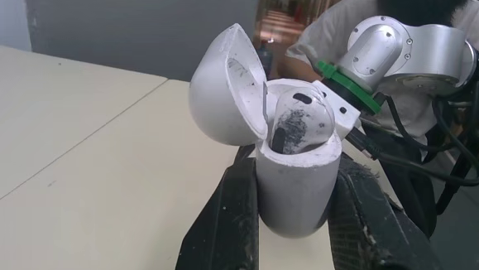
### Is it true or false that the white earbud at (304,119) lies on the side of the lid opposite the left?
true

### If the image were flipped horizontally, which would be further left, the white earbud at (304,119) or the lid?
the white earbud

